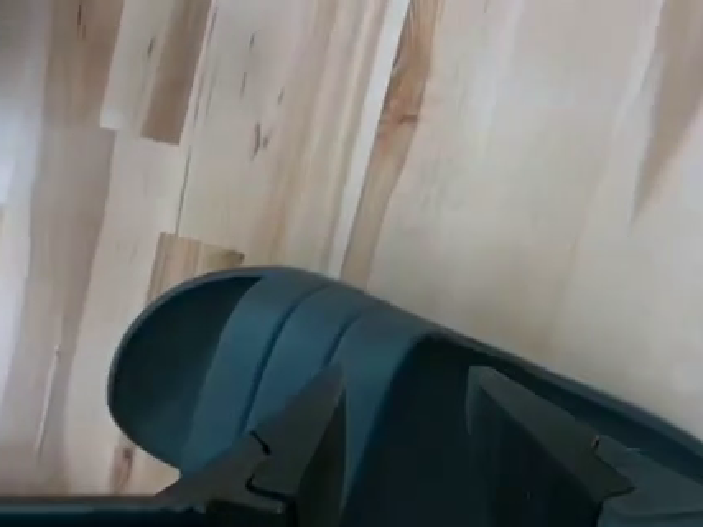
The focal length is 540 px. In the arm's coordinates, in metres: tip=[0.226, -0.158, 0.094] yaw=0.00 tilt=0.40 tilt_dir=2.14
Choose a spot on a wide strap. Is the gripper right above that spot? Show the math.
Wide strap: at (381, 356)
Spot straight below the gripper: (444, 356)
Offset right in the image ≈ -0.018 m
Offset up in the image ≈ 0.001 m
Image right, in the arm's axes = (cos(yaw), sin(yaw)) = (cos(0.00), sin(0.00)) = (1.000, 0.000)
Image up, in the arm's axes = (-sin(yaw), cos(yaw)) = (0.000, 1.000)
Move = offset right × image right + offset up × image up = -0.018 × (1.000, 0.000) + 0.001 × (0.000, 1.000) = (-0.018, 0.001) m
Target = tip + move = (0.226, -0.158) + (-0.018, 0.001) = (0.208, -0.157) m
Length of the move = √((-0.018)² + 0.001²) = 0.018 m
Lined up (within 0.02 m)? 0.018 < 0.02, so yes
